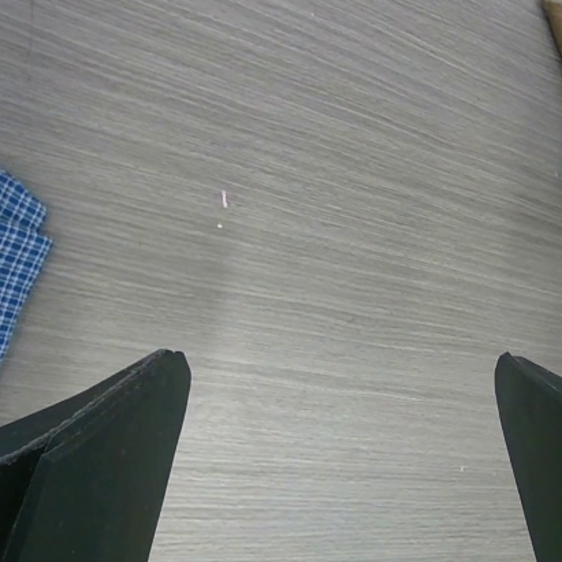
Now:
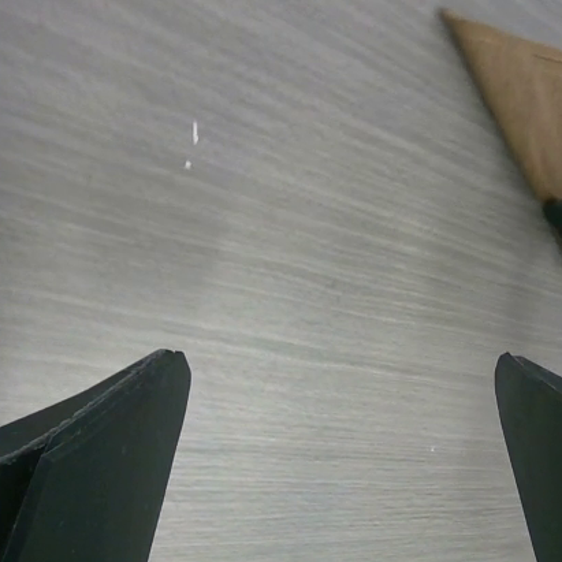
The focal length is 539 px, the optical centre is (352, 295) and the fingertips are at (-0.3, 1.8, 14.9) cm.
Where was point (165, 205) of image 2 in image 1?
[202, 261]
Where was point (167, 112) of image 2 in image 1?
[200, 185]
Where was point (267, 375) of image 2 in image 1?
[299, 403]
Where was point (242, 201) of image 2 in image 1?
[267, 252]
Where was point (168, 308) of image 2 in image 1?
[209, 347]
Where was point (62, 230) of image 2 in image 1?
[120, 287]
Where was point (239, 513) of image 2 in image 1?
[282, 530]
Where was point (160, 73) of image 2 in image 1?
[193, 154]
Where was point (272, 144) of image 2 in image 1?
[290, 202]
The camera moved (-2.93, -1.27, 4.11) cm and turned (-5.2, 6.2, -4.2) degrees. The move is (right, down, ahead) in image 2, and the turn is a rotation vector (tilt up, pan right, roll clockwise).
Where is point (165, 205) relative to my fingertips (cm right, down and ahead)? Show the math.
In image 1: (202, 261)
Lens distortion: small
Corrected for the turn = (202, 261) rotated by (5.2, -6.2, 4.2) degrees = (140, 196)
Disparity in x = 140 - 165 = -25 px
Pixels from centre = 140 - 352 = -212 px
Depth = (focal length × move right - pixels from centre × move ahead) / disparity = (539 × (-2.93) - (-212) × 4.11) / (-25) = (-1579.27 - (-871.32)) / (-25) = -707.95 / (-25) = 28.3 cm
Right of the camera = (x - centre x) × depth / focal length = (165 - 352) × 28.3 / 539 = -9.8 cm
Down from the camera = (y - centre y) × depth / focal length = (205 - 295) × 28.3 / 539 = -4.7 cm
Offset = (right, down, depth) - fingertips = (-9.8, -4.7, 28.3) - (-0.3, 1.8, 14.9) = (-9.5, -6.5, 13.4) cm
If I closed now, would that point be between the fingertips? no
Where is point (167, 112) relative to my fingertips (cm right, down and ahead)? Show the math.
In image 1: (200, 185)
Lens distortion: small
Corrected for the turn = (200, 185) rotated by (5.2, -6.2, 4.2) degrees = (141, 114)
Disparity in x = 141 - 167 = -26 px
Pixels from centre = 141 - 352 = -211 px
Depth = (focal length × move right - pixels from centre × move ahead) / disparity = (539 × (-2.93) - (-211) × 4.11) / (-26) = (-1579.27 - (-867.21)) / (-26) = -712.06 / (-26) = 27.4 cm
Right of the camera = (x - centre x) × depth / focal length = (167 - 352) × 27.4 / 539 = -9.4 cm
Down from the camera = (y - centre y) × depth / focal length = (112 - 295) × 27.4 / 539 = -9.3 cm
Offset = (right, down, depth) - fingertips = (-9.4, -9.3, 27.4) - (-0.3, 1.8, 14.9) = (-9.1, -11.1, 12.5) cm
If I closed now, would that point be between the fingertips? no
